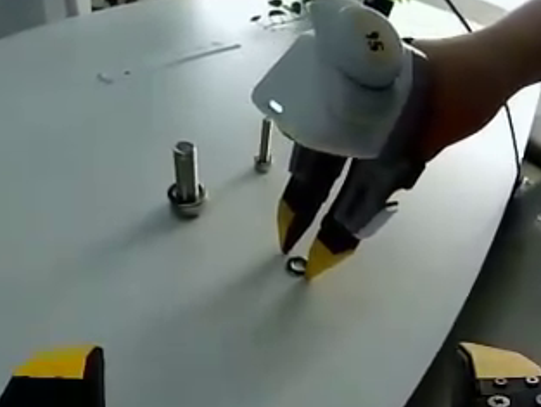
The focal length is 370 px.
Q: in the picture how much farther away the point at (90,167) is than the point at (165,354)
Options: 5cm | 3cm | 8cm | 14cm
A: 14cm
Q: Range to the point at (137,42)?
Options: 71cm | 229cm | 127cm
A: 71cm
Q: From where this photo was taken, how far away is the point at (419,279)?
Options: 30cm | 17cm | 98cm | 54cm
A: 30cm
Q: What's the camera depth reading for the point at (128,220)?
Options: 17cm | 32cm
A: 32cm
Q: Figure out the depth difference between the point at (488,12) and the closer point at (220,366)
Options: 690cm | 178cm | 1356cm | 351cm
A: 178cm
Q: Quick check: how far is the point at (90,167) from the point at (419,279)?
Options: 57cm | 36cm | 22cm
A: 36cm
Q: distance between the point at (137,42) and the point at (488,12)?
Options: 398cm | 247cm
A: 247cm
